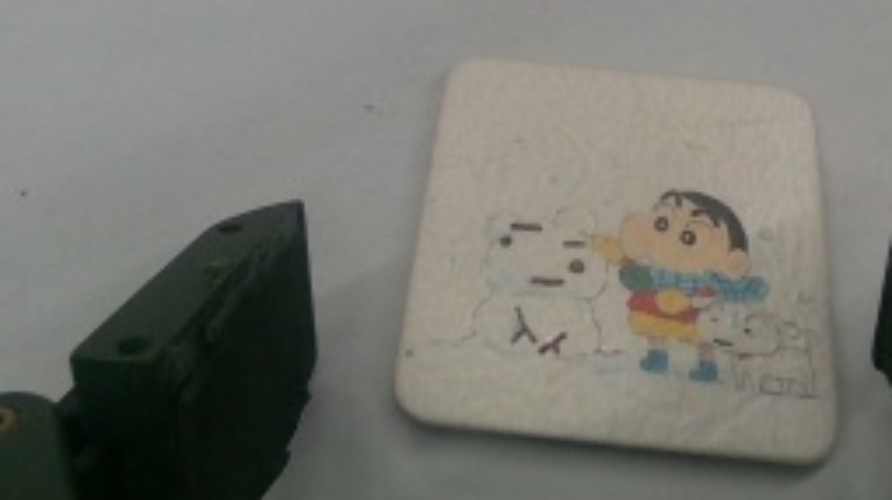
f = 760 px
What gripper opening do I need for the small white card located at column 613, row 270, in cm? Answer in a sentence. The true width of the small white card located at column 613, row 270 is 5.8cm.
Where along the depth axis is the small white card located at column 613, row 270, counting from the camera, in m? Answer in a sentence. From where the picture was taken, the small white card located at column 613, row 270 is about 0.106m away.
